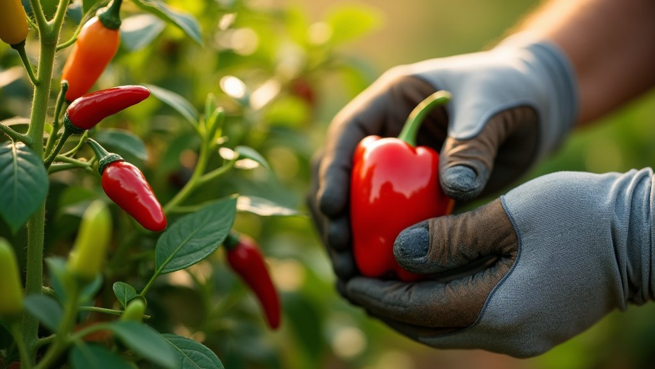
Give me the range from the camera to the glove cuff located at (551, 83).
Approx. 25.6 in.
